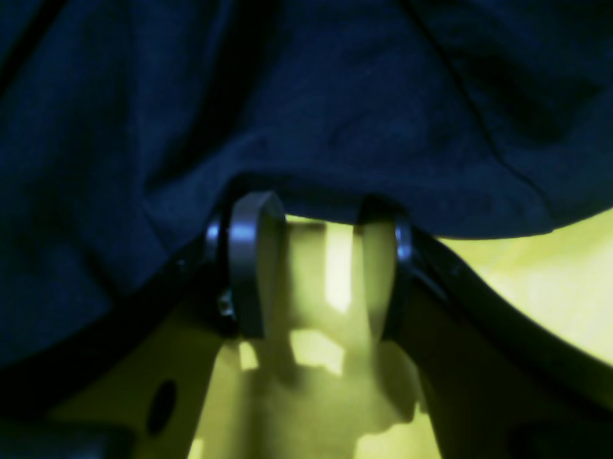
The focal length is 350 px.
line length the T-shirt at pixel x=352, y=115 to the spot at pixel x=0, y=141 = 11.3 centimeters
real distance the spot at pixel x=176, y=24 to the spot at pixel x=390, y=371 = 15.1 centimeters
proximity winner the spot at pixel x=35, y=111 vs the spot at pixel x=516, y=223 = the spot at pixel x=35, y=111
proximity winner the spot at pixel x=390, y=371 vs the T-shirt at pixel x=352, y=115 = the T-shirt at pixel x=352, y=115
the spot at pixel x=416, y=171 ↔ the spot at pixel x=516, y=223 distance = 4.3 centimeters
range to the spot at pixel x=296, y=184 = 11.9 centimeters
